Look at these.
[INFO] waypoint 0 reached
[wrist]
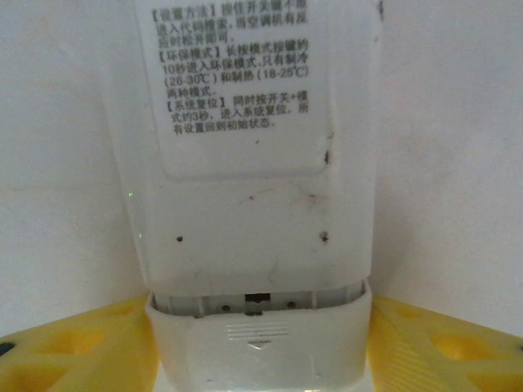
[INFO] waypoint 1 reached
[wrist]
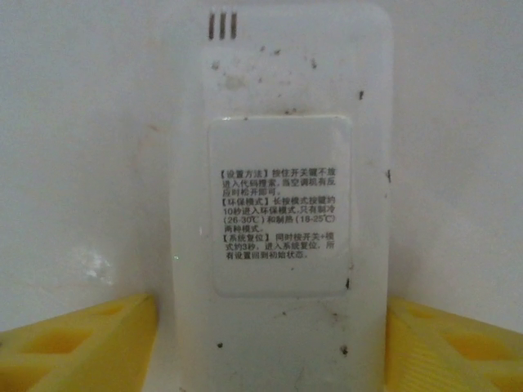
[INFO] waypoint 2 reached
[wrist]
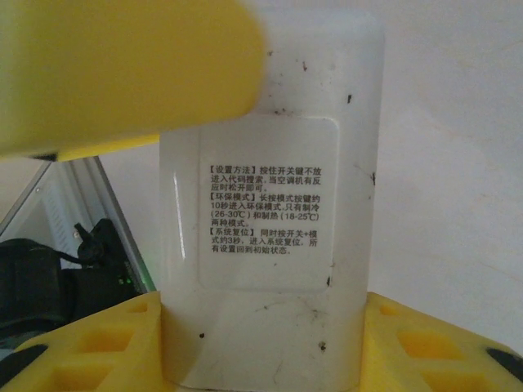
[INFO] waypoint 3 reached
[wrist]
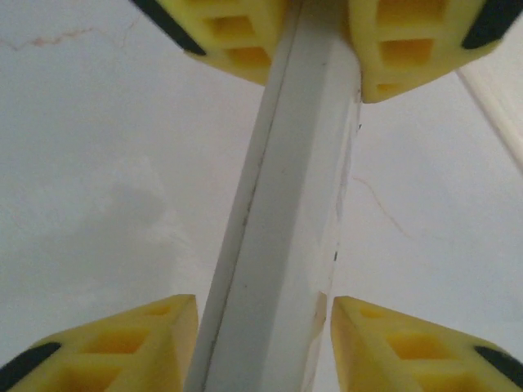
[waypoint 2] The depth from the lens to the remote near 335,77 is 7 centimetres.
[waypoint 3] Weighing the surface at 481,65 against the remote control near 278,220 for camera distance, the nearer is the remote control near 278,220.
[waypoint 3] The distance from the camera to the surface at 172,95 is 26 centimetres.
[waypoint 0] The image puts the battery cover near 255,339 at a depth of 7 centimetres.
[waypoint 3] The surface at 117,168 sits 22 centimetres from the camera.
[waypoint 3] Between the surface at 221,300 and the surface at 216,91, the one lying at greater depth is the surface at 216,91.
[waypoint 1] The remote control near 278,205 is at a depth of 7 centimetres.
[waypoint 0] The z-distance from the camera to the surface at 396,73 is 7 centimetres.
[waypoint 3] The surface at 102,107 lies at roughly 23 centimetres from the camera.
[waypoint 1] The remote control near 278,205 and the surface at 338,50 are 4 centimetres apart.
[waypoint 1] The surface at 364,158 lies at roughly 7 centimetres from the camera.
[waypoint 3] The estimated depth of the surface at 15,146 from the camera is 20 centimetres.
